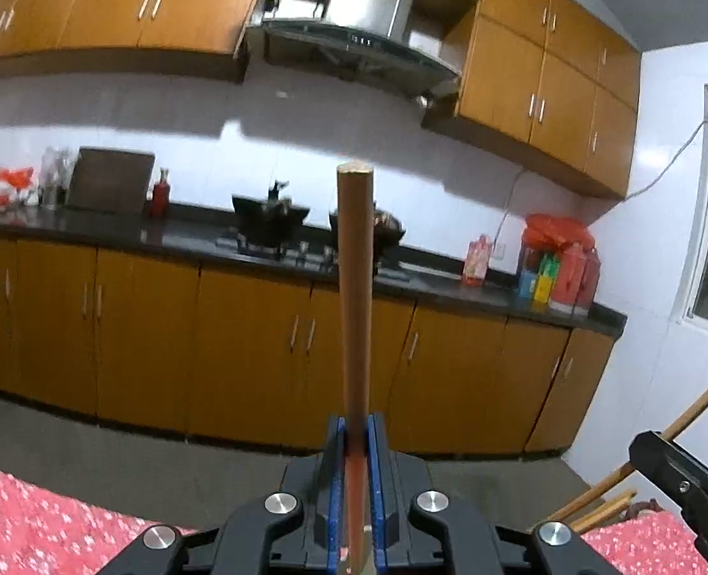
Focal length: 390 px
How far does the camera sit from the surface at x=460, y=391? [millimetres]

1538

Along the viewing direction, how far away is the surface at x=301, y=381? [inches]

54

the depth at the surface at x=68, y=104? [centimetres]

141

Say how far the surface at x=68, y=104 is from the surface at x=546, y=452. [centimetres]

310

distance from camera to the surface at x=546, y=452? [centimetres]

185

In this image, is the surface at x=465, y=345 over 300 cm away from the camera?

No

